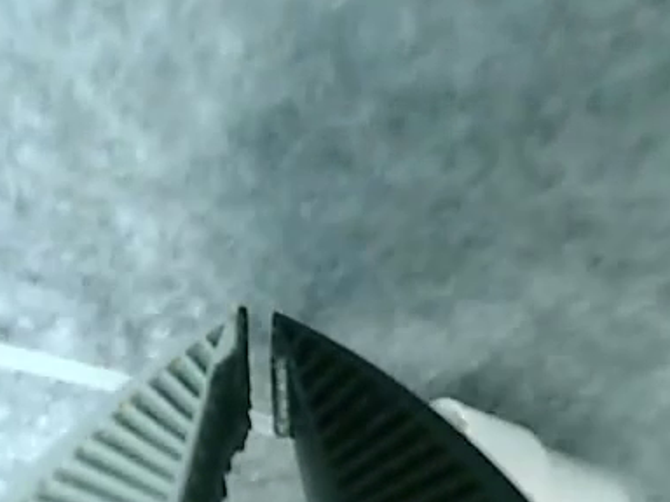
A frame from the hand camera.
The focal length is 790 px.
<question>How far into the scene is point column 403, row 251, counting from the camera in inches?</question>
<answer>~4.8 in.</answer>
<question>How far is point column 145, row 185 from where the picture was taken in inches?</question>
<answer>~4.5 in.</answer>
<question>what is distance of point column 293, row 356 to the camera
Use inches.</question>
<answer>~4.6 in.</answer>
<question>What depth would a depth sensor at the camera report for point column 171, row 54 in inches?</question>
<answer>~4.1 in.</answer>
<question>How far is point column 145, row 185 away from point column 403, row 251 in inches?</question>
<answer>~1.6 in.</answer>
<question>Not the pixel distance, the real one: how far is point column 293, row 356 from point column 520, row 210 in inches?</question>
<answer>~1.6 in.</answer>
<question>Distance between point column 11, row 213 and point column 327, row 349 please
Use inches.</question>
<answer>~2.0 in.</answer>
